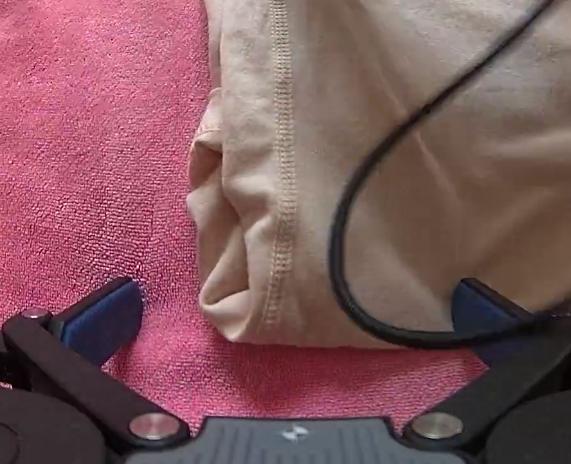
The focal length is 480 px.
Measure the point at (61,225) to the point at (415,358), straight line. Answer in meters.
Straight line: 0.147 m.
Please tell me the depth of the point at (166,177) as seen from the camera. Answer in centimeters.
I'd estimate 18.9 cm.
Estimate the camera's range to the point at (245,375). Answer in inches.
The point at (245,375) sits about 6.6 in away.
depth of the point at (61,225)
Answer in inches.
It's about 7.1 in away.
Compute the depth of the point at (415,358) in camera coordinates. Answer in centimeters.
Somewhere near 16.8 cm.
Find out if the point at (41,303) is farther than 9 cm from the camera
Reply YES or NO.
YES
